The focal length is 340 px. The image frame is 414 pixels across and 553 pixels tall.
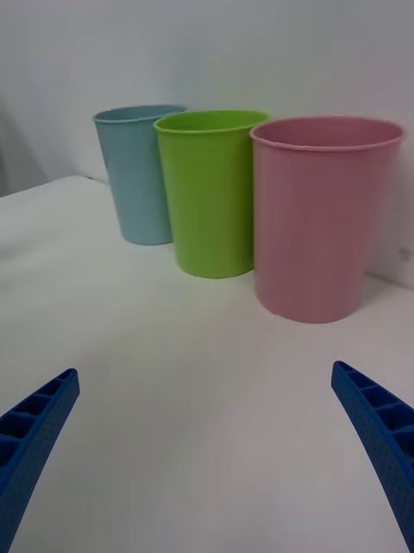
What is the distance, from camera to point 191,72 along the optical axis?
1.913 ft

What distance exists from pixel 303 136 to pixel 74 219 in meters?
0.53

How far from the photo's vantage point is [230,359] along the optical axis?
396 millimetres

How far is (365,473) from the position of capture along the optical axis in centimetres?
28.2

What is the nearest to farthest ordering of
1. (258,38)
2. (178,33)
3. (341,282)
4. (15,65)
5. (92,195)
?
(341,282) < (258,38) < (178,33) < (92,195) < (15,65)

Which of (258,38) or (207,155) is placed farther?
(258,38)

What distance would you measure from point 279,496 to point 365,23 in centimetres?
50.1

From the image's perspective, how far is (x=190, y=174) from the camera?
44.7cm

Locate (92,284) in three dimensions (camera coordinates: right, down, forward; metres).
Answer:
(-0.178, 0.009, 0.545)

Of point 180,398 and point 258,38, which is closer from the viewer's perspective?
point 180,398

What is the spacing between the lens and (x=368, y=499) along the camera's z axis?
265mm

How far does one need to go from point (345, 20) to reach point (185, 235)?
13.05 inches

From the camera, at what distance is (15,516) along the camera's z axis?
0.09 meters

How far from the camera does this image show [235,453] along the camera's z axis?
30.4 centimetres

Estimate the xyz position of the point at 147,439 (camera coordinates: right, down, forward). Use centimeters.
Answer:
(-5.3, 15.3, 32.2)

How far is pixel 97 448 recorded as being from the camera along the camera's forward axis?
0.32m

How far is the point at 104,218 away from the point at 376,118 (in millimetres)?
562
